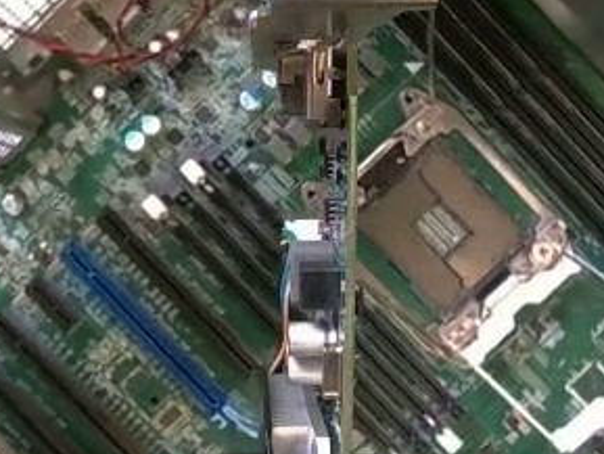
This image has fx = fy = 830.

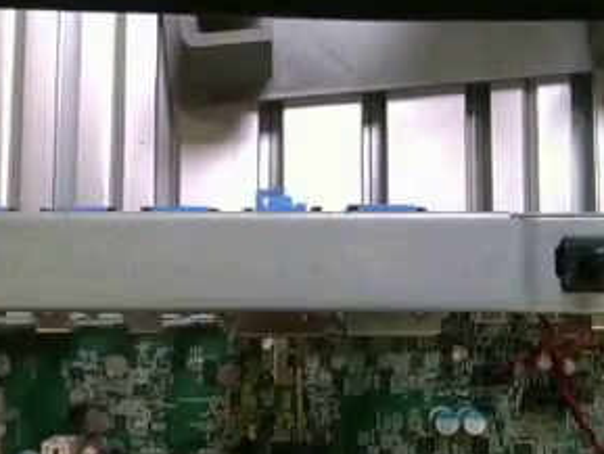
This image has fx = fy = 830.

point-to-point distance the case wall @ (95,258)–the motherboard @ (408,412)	7.0 in
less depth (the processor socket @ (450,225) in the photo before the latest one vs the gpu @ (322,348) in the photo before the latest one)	The gpu
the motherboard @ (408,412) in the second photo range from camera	11.3 in
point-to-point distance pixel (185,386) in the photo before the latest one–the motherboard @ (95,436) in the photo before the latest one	1.7 in
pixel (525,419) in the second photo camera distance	11.4 in
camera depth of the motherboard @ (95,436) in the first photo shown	13.1 in
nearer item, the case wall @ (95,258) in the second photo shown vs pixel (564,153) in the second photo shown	The case wall @ (95,258) in the second photo shown
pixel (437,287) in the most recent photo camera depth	5.5 in
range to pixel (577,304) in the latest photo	5.6 in
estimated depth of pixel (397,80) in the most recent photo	12.5 in
